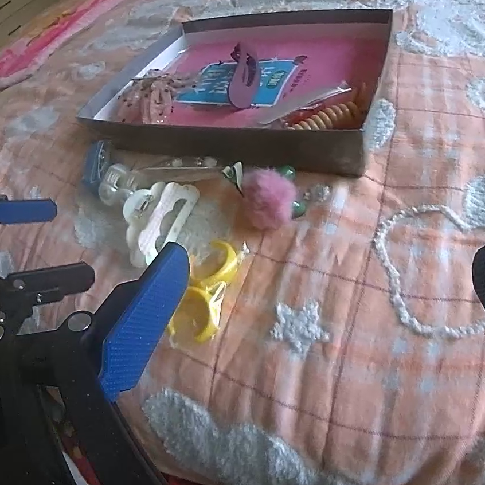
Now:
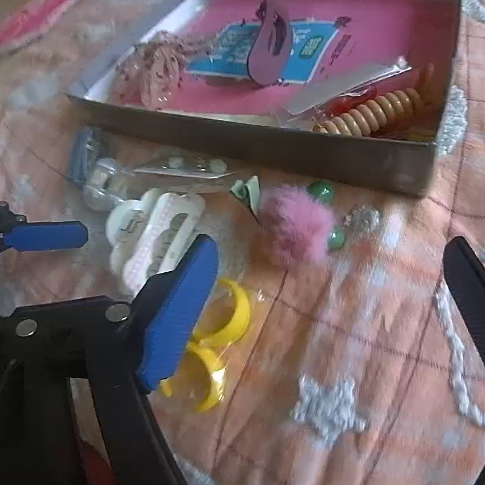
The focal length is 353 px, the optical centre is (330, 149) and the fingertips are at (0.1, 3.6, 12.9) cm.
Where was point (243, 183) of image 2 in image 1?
[231, 167]
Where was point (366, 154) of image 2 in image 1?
[317, 147]
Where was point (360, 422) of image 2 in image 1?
[325, 334]
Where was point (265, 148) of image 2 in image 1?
[244, 148]
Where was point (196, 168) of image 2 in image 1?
[194, 163]
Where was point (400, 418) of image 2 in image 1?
[355, 329]
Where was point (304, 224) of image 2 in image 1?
[276, 190]
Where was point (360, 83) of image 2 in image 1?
[313, 100]
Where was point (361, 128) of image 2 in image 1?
[314, 131]
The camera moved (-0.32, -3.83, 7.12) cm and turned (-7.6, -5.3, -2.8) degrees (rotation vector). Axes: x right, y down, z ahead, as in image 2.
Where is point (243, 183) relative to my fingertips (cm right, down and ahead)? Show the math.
Same point in image 1: (231, 167)
Lens distortion: small
Without the rotation = (231, 167) rotated by (7.6, 5.3, 2.8) degrees = (266, 116)
Parallax in y = 116 - 183 = -67 px
Pixels from centre = 116 - 149 = -33 px
Depth = (focal length * move down - pixels from centre * move ahead) / parallax = (353 * (-3.83) - (-33) * 7.12) / (-67) = (-1351.99 - (-234.96)) / (-67) = -1117.03 / (-67) = 16.7 cm
Right of the camera = (x - centre x) * depth / focal length = (243 - 330) * 16.7 / 353 = -4.1 cm
Down from the camera = (y - centre y) * depth / focal length = (183 - 149) * 16.7 / 353 = 1.6 cm
Offset = (right, down, depth) - fingertips = (-4.1, 1.6, 16.7) - (0.1, 3.6, 12.9) = (-4.2, -2.0, 3.8) cm
Is that point where the fingertips would close? no
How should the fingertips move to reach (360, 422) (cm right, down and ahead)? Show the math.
Same point in image 1: (325, 334)
Lens distortion: too large to triangulate
Estimated depth ≈ 11.8 cm
Right of the camera ≈ 1.3 cm
Down from the camera ≈ 11.8 cm
Offset = (right, down, depth) - fingertips = (1.3, 11.8, 11.8) - (0.1, 3.6, 12.9) = (1.2, 8.2, -1.1) cm
Is that point where the fingertips would close? no
